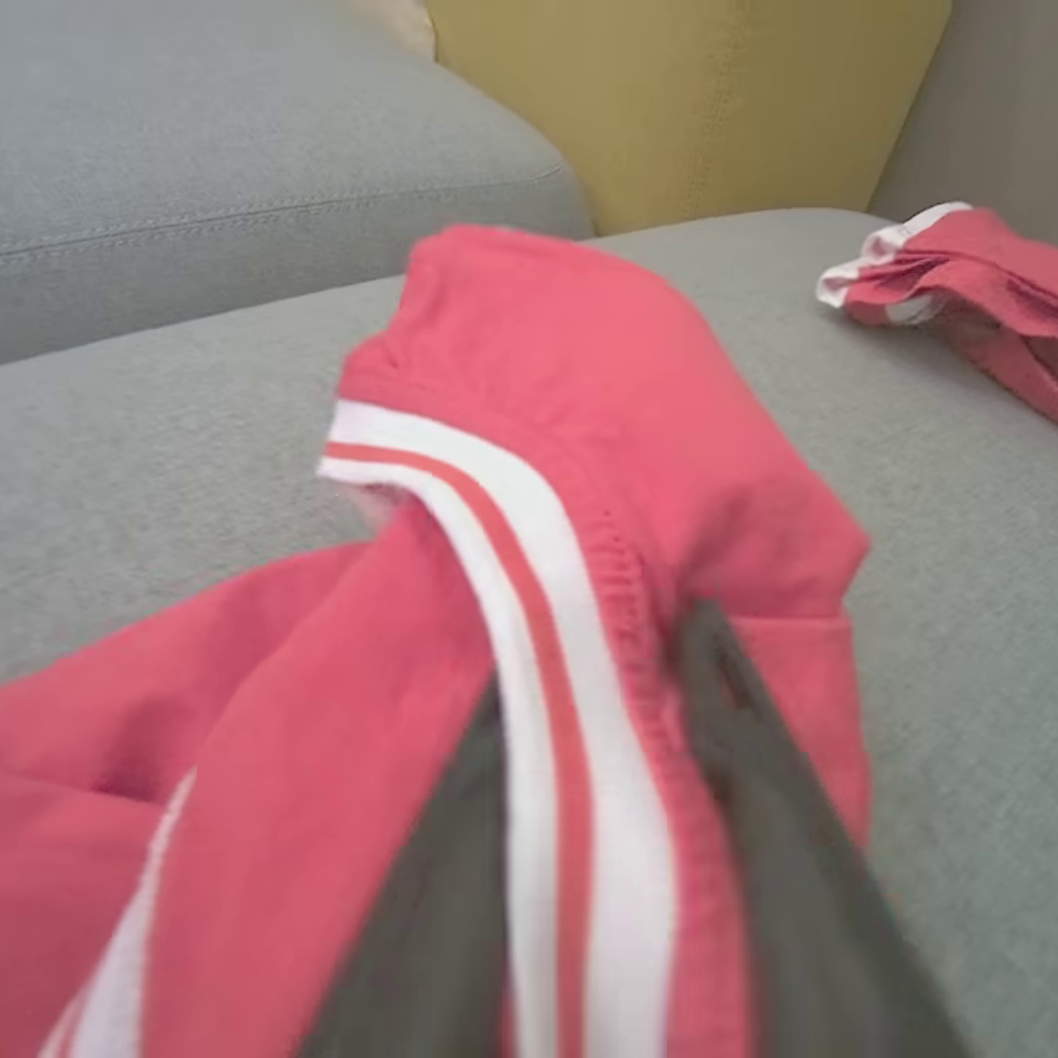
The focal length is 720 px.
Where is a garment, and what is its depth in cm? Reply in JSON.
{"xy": [1054, 328], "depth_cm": 30.3}
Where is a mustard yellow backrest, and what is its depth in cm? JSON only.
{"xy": [714, 105], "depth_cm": 55.0}
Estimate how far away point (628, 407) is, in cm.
11.8
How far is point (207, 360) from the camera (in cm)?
25.1
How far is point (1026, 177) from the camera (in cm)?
66.9
